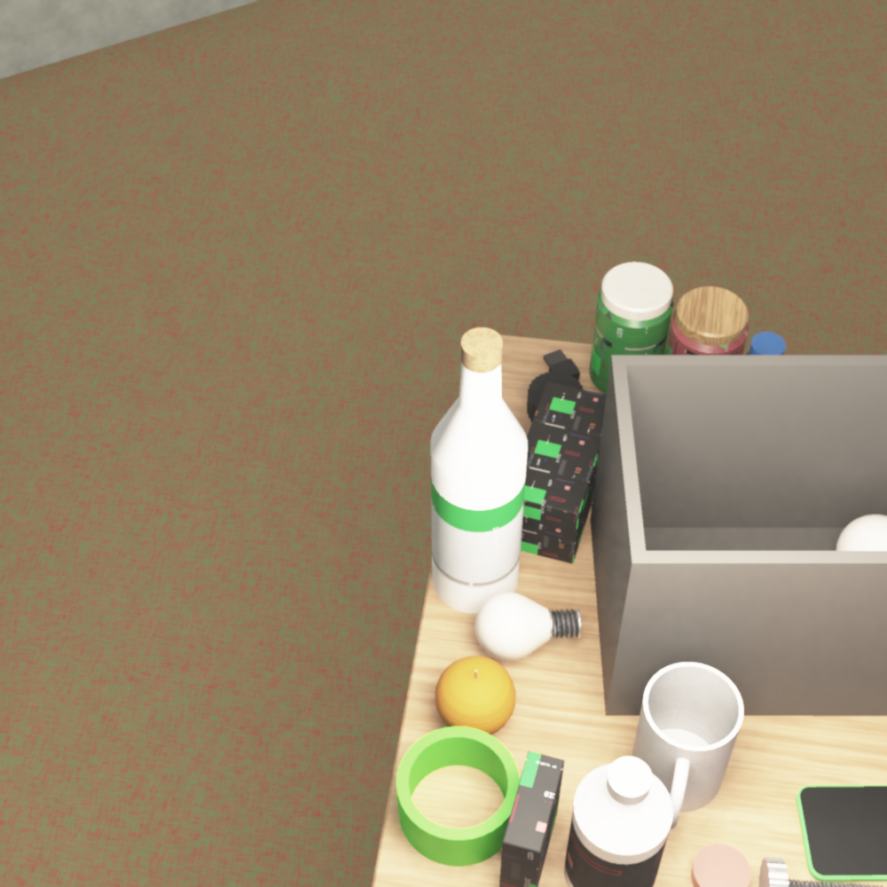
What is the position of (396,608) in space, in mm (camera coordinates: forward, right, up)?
(2369, -77, -270)

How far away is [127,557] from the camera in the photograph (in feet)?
7.987

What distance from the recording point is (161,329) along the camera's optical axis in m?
2.770

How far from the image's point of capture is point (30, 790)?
216.6 centimetres

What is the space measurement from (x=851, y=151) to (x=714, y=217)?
0.382m

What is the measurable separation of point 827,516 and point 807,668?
8.11 inches

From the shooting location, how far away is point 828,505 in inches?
50.63

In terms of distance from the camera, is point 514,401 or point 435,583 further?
point 514,401

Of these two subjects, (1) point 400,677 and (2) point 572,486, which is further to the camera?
(1) point 400,677

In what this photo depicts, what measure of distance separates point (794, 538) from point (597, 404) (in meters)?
0.214

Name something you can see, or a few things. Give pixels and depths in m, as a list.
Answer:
- bulb (521,625): 1.190 m
- bottle (477,483): 1.116 m

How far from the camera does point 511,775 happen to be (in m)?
1.108

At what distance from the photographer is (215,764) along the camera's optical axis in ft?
7.195

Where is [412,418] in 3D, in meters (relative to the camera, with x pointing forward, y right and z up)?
(2.629, -0.055, 0.046)

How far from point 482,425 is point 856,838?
0.430 metres

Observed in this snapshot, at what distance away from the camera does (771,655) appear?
3.678 ft

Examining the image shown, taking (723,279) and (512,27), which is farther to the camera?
(512,27)

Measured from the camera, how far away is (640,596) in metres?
1.057
